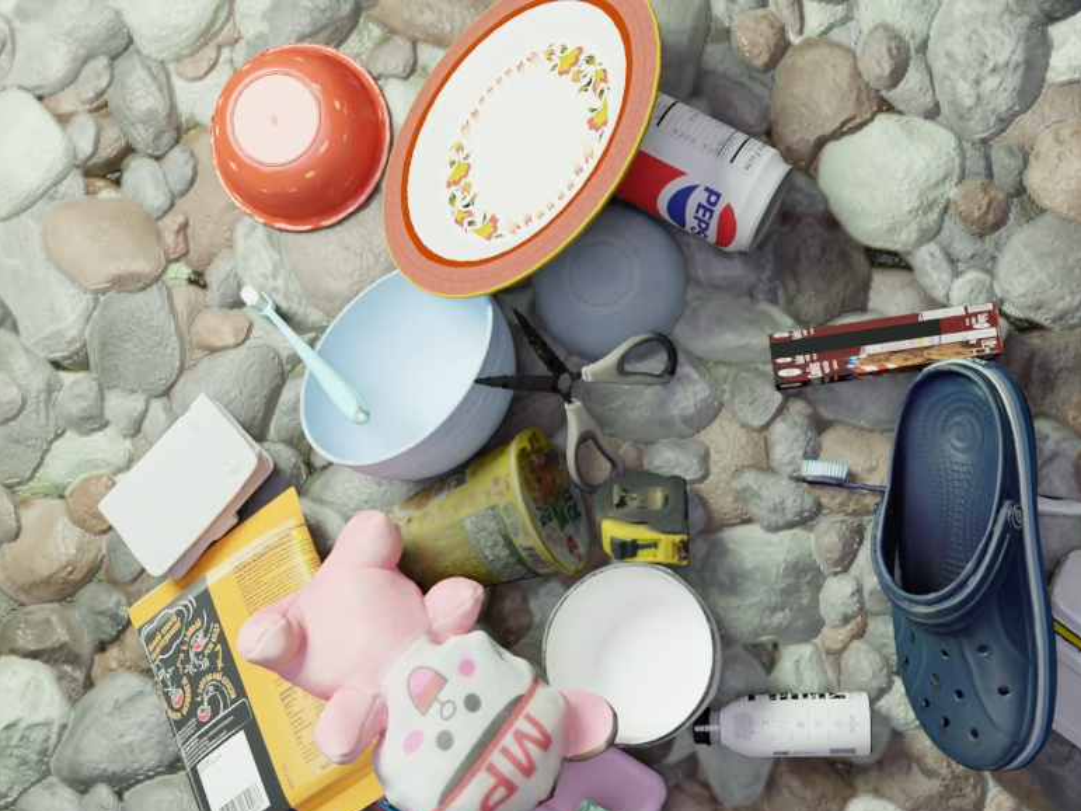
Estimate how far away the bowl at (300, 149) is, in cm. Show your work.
Edge pixels: (300, 43), (300, 232)
Physical span ≈ 12.8 cm
Span in pixels = 232 − 43 = 189 px
Focal length ≈ 1290 px
Distance = focal length × physical span / span in pixels = 1290 × 12.8 / 189 = 87.4 cm
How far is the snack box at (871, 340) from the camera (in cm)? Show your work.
Edge pixels: (771, 365), (1000, 328)
Physical span ≈ 14.9 cm
Span in pixels = √((1000 − 771)² + (365 − 328)²) = 232 px
Distance = focal length × physical span / span in pixels = 1290 × 14.9 / 232 = 82.8 cm
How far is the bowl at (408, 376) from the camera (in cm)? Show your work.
Edge pixels: (306, 370), (515, 370)
Physical span ≈ 13.6 cm
Span in pixels = 515 − 306 = 209 px
Distance = focal length × physical span / span in pixels = 1290 × 13.6 / 209 = 83.9 cm
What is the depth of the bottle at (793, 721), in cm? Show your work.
Edge pixels: (692, 729), (871, 724)
Physical span ≈ 11.7 cm
Span in pixels = √((871 − 692)² + (729 − 724)²) = 179 px
Distance = focal length × physical span / span in pixels = 1290 × 11.7 / 179 = 84.3 cm
